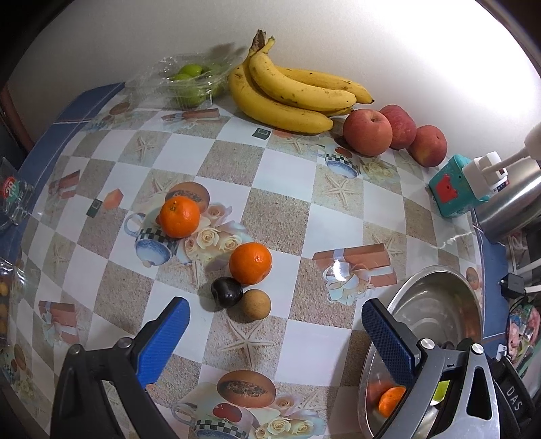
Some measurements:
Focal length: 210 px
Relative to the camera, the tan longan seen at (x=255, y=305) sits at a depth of 159 millimeters.
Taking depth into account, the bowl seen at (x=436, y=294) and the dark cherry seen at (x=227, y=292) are 253 millimeters apart.
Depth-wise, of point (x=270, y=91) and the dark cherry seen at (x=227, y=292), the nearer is the dark cherry seen at (x=227, y=292).
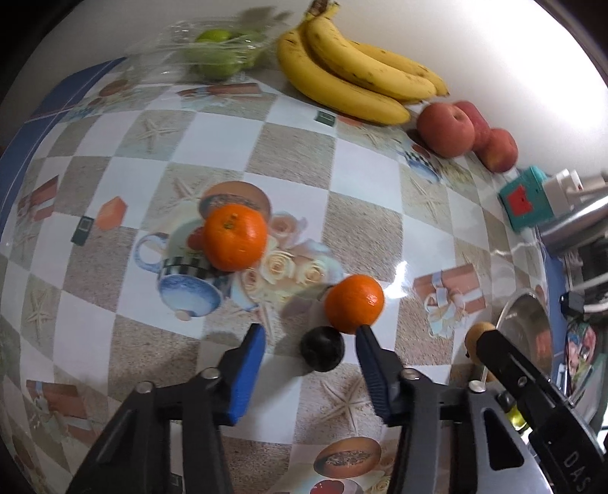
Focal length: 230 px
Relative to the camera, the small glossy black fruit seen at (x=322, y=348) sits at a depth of 125 millimeters.
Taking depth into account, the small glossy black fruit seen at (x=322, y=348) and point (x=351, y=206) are 108 millimeters apart.
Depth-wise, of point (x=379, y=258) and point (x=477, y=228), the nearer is point (x=379, y=258).
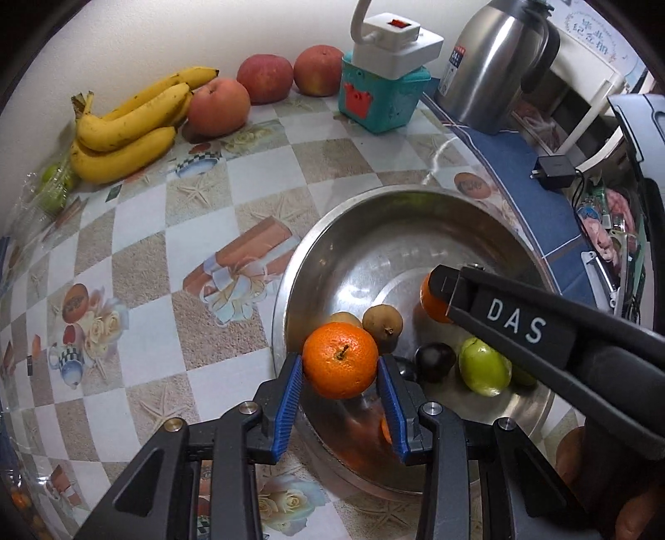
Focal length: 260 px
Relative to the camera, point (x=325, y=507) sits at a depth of 133 millimeters.
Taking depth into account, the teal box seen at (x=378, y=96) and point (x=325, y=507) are 360 millimeters apart.
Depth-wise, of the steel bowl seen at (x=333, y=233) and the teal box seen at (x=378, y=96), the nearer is the steel bowl.
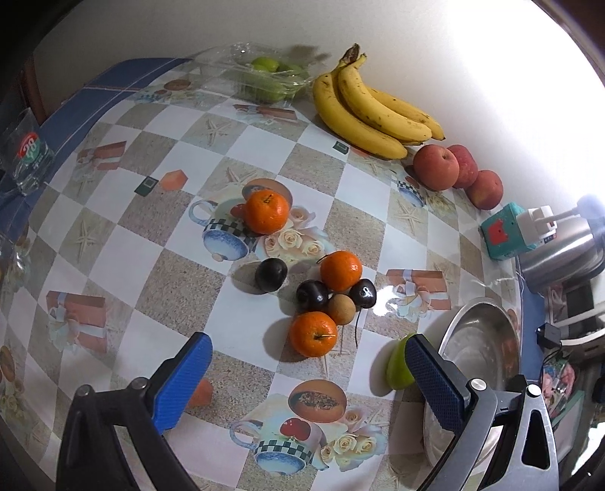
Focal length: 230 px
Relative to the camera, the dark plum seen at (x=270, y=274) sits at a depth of 179 millimeters.
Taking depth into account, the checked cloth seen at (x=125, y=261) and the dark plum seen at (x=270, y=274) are 140 millimeters apart.
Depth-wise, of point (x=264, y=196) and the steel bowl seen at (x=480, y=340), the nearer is point (x=264, y=196).
